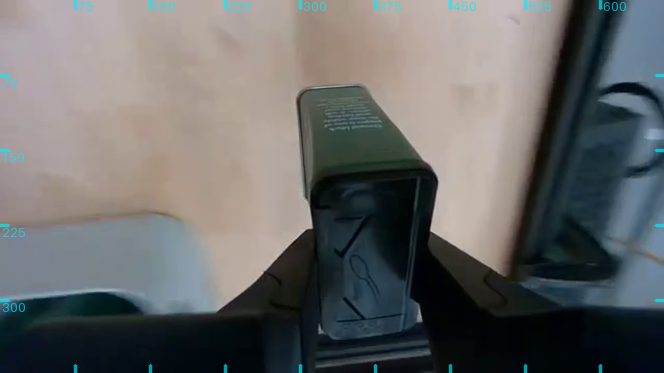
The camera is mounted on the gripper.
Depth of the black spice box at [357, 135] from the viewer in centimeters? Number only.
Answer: 10
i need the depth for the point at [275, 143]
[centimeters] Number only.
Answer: 22
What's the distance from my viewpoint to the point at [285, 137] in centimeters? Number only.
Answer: 22
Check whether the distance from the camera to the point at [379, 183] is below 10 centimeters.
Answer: Yes
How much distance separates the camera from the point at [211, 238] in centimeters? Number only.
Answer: 26
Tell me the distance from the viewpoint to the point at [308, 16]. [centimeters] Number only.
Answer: 19
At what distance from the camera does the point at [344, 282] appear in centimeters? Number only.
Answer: 9
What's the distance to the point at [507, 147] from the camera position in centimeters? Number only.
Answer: 24
